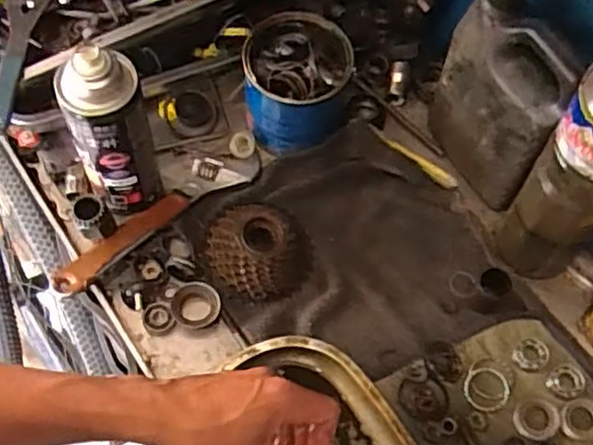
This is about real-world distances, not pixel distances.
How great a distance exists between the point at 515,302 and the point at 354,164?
204 mm

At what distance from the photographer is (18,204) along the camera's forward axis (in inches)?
41.82

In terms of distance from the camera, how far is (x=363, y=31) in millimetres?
784

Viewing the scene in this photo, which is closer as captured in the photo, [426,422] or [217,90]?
[426,422]

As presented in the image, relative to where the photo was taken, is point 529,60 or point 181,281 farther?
point 181,281

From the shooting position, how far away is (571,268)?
666 millimetres

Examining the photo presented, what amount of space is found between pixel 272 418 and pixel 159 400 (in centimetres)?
7.6

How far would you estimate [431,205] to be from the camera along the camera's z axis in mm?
686

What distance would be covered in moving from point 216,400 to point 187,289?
198 mm

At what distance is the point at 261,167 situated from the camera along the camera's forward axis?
70.3 centimetres

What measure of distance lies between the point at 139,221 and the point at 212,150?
112mm

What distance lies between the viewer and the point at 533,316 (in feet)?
2.073

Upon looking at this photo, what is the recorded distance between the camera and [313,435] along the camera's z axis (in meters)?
0.495

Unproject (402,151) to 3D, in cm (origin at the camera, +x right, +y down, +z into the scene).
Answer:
(10.5, -6.8, 70.4)

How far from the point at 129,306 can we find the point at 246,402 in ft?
0.691

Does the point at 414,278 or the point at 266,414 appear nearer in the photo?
the point at 266,414

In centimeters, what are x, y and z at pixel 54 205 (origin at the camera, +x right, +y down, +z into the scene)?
(-23.1, -1.5, 66.1)

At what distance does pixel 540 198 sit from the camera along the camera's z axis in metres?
0.566

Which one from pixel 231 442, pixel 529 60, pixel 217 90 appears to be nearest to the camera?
pixel 231 442

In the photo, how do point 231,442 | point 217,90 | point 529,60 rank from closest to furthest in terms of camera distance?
1. point 231,442
2. point 529,60
3. point 217,90

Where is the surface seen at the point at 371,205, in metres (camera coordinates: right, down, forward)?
(0.073, -0.015, 0.681)

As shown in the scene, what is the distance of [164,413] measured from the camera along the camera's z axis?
0.427 m

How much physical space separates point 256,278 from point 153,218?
0.368ft
